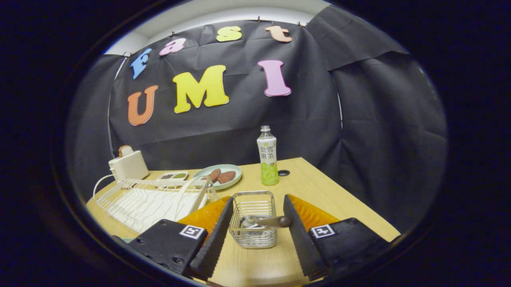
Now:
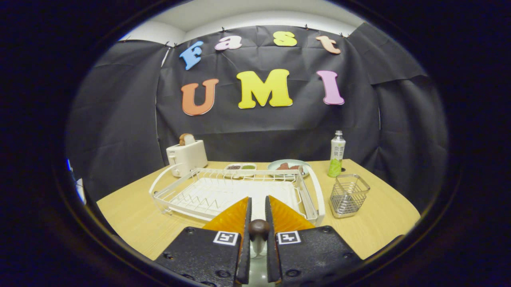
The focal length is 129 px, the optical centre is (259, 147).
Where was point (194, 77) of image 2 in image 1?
[139, 86]
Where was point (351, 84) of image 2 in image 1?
[301, 73]
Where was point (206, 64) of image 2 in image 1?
[149, 71]
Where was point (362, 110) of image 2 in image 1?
[317, 99]
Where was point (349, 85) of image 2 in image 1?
[300, 74]
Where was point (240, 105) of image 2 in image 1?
[176, 109]
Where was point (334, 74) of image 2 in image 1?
[279, 62]
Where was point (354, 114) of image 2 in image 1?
[307, 104]
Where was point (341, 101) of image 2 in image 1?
[287, 91]
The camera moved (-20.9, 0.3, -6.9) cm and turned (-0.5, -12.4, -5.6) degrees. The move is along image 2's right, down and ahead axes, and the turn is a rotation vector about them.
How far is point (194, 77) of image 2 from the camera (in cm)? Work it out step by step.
In image 1: (139, 86)
Lens distortion: too large to triangulate
Depth: about 74.4 cm
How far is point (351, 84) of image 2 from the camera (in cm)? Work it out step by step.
In image 1: (301, 73)
Lens distortion: too large to triangulate
Depth: about 63.1 cm
